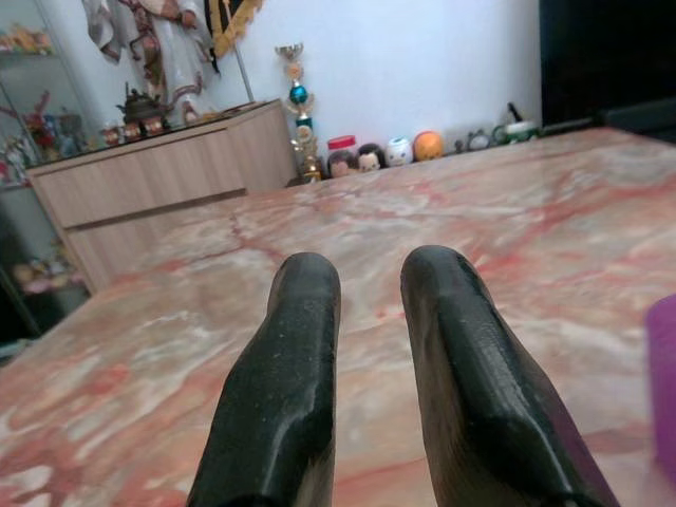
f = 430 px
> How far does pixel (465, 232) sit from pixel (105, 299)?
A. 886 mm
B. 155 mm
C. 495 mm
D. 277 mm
C
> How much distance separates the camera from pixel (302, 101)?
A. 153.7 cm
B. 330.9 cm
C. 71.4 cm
A
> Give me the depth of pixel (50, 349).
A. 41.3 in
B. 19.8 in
B
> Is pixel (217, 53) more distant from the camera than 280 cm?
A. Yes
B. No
B
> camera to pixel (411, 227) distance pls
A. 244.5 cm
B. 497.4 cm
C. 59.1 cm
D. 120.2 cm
C
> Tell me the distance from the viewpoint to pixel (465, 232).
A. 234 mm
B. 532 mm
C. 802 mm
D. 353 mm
B
